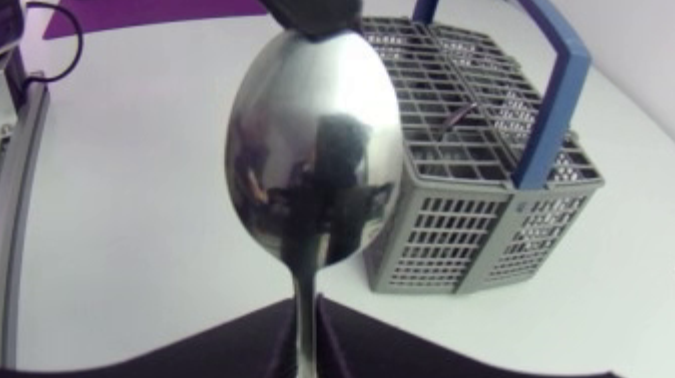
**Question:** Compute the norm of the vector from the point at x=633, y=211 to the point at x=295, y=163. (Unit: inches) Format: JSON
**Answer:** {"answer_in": 20.4}

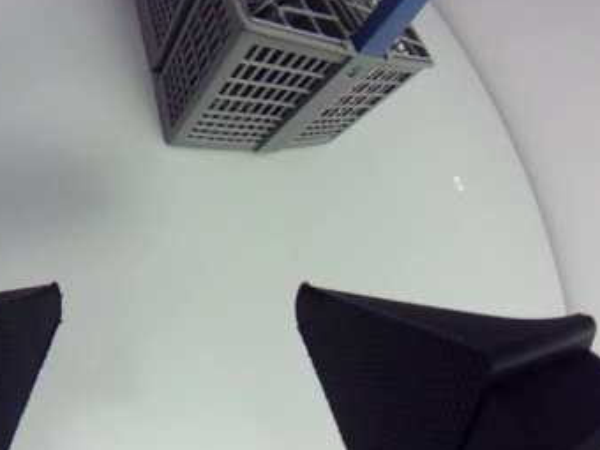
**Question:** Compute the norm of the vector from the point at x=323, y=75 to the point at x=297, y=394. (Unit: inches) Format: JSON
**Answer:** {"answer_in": 7.6}

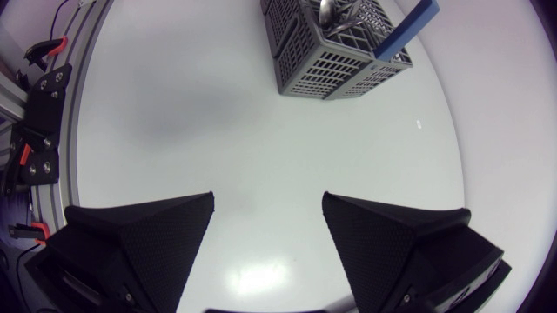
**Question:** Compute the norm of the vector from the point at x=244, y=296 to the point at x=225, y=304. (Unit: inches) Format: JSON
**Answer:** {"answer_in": 1.1}

